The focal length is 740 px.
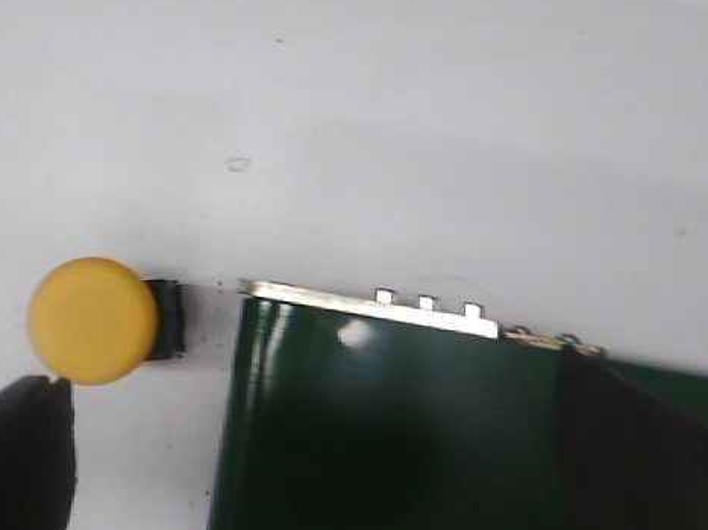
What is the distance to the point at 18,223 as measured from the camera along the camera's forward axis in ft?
0.957

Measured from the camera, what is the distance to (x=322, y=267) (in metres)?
0.299

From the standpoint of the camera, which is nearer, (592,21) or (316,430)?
(316,430)

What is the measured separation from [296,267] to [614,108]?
14.6 centimetres

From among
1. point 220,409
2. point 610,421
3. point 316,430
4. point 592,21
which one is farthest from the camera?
point 592,21

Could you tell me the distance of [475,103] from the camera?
0.309 m

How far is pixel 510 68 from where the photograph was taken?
31.2 cm

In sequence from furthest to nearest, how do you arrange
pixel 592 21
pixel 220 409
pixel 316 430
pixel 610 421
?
pixel 592 21, pixel 220 409, pixel 316 430, pixel 610 421

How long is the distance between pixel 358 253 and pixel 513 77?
0.097 metres

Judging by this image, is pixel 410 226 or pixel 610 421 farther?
pixel 410 226

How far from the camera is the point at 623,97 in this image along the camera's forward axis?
0.314 metres

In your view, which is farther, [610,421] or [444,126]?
[444,126]

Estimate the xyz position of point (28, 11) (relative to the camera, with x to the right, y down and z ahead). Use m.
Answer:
(-0.134, -0.104, 0.299)

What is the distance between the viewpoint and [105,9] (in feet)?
0.987

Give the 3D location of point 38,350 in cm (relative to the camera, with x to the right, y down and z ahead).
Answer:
(-9.4, 2.6, 21.8)

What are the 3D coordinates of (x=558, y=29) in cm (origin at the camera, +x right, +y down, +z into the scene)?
(8.5, -9.8, 31.5)

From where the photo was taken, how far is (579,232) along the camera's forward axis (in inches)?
12.11

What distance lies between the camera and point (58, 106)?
0.972ft

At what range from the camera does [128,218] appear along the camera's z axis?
29.5 centimetres

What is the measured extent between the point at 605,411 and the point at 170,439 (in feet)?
0.721

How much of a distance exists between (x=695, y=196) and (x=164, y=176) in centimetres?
21.6

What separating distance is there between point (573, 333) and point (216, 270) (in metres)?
0.145

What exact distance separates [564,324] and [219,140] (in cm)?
15.8
